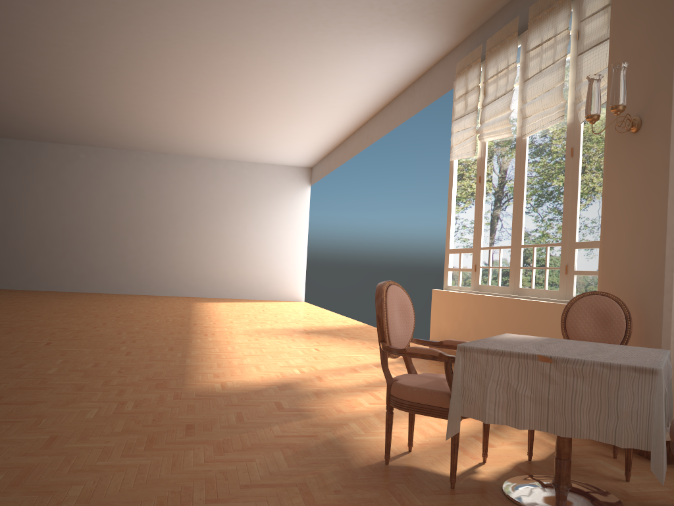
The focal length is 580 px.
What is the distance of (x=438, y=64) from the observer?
27.1 ft

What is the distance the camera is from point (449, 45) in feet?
25.2

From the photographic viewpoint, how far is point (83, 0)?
273 inches

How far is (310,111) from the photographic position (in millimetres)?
11200

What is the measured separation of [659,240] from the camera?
3.31m

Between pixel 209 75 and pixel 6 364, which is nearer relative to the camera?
pixel 6 364

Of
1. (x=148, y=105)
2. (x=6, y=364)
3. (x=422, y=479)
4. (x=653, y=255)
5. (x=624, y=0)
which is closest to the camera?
(x=422, y=479)

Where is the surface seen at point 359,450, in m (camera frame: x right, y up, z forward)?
(0.12, -1.03, 3.16)

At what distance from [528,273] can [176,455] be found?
149 inches

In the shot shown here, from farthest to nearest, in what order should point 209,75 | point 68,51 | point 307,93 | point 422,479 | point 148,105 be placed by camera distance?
point 148,105
point 307,93
point 209,75
point 68,51
point 422,479

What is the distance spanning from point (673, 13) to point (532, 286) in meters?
2.69

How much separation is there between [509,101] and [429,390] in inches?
161

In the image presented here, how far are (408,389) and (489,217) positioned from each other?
3.92 m

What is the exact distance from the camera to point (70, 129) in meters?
14.0

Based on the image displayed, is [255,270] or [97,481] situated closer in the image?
[97,481]

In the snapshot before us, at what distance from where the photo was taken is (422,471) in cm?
289

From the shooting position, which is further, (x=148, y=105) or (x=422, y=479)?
(x=148, y=105)

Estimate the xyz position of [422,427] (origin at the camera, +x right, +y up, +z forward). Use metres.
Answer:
(0.54, -1.07, 3.71)

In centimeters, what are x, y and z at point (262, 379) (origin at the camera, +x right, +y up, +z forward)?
(-64, -103, 501)

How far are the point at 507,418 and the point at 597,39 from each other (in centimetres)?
354

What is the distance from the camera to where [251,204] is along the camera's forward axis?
17024 millimetres

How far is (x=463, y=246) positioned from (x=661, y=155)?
3.63 m

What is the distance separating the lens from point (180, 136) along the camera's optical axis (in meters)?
14.1
